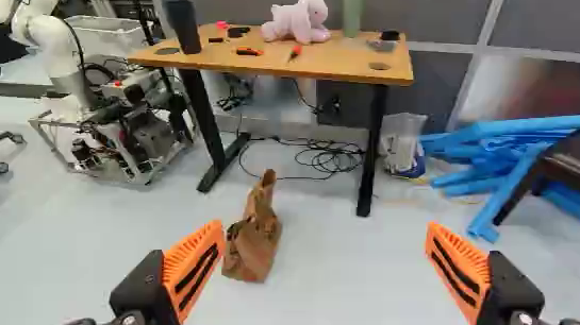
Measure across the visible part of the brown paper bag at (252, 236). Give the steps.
Physical size: about 45.0 cm
Edge pixels: (241, 279), (270, 170)
Apparent size = sqrt((270 - 241)^2 + (279 - 170)^2) = 113 px
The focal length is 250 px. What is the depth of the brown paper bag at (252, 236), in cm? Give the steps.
Depth = focal length * physical size / apparent size = 250 * 45.0 / 113 = 99.6 cm
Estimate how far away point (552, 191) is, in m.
1.322
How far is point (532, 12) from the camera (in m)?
1.167
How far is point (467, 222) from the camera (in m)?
1.262
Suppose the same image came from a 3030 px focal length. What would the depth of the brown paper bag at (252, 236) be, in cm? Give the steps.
Depth = focal length * physical size / apparent size = 3030 * 45.0 / 113 = 1206.6 cm
